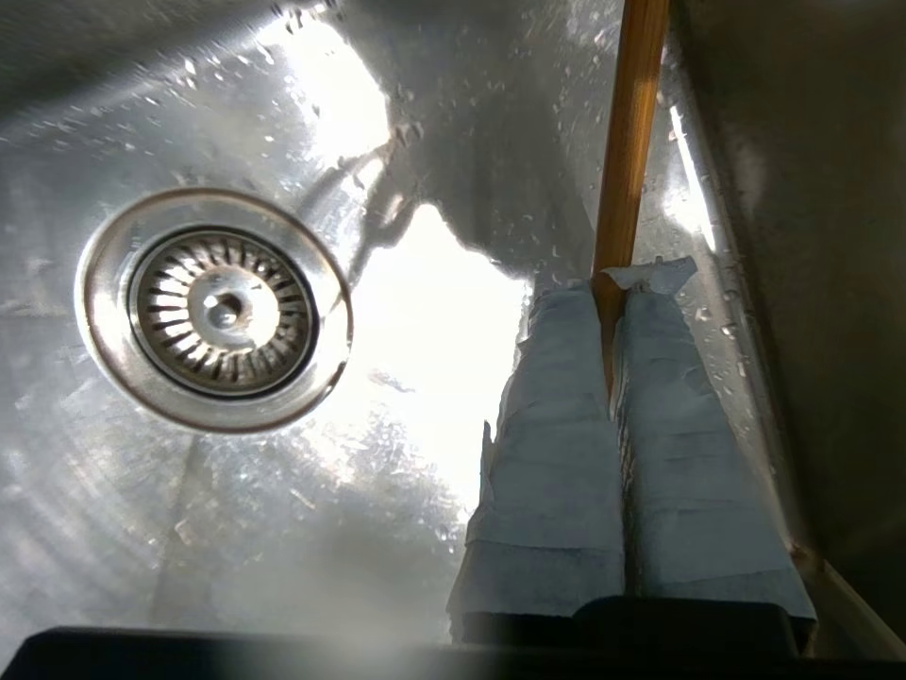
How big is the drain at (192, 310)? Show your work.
Actual size ≈ 12.8 cm
Edges: (79, 310), (349, 310)
Apparent size = 349 - 79 = 270 px
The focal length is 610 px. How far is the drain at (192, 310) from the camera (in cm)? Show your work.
Depth = focal length · actual size / apparent size = 610 · 12.8 / 270 = 28.9 cm
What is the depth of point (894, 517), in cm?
25.2
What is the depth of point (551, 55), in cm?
27.3
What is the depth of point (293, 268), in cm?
29.3
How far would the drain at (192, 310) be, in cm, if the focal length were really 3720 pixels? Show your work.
Depth = focal length · actual size / apparent size = 3720 · 12.8 / 270 = 176.4 cm
